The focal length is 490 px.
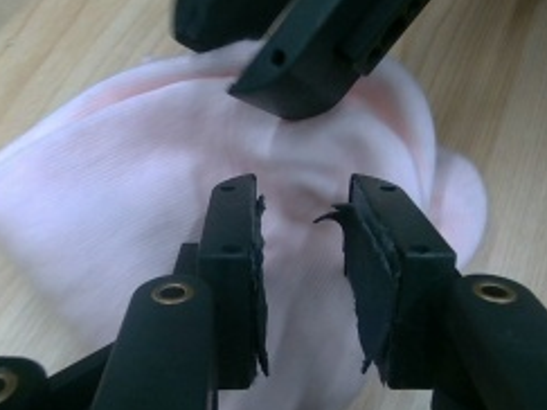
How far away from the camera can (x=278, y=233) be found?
102 millimetres

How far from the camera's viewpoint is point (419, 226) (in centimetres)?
7.6

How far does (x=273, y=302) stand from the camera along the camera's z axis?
96mm

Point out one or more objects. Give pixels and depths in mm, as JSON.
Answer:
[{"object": "cloth", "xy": [118, 192], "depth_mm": 102}]

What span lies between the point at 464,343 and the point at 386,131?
0.188ft

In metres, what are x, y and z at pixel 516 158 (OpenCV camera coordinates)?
(0.070, -0.013, 0.142)

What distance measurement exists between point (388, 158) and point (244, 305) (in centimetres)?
5.1

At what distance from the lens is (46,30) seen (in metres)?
0.16

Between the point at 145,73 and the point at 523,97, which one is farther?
the point at 523,97

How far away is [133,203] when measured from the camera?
101 mm

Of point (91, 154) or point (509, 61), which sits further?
point (509, 61)

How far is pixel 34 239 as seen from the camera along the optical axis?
3.85 inches

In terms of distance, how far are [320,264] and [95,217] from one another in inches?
1.85

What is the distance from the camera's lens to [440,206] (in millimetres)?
130

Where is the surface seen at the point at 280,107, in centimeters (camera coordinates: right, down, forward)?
(0.1, -1.9, 9.7)

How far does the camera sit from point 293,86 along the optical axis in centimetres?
9.3

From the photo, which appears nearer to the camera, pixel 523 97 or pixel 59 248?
pixel 59 248

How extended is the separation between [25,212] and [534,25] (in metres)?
0.17
